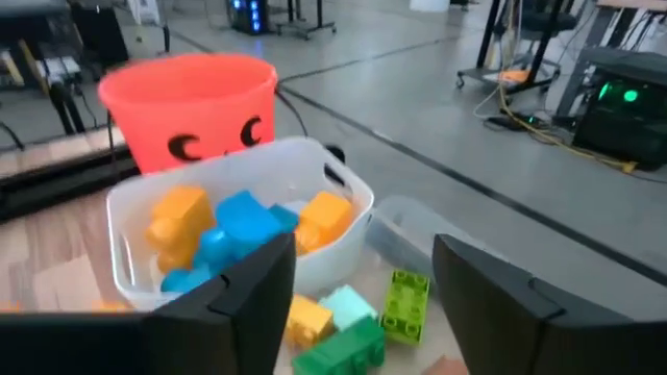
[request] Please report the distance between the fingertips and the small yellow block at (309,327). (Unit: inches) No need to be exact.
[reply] roughly 6 inches
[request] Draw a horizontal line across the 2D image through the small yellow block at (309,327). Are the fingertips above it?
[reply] yes
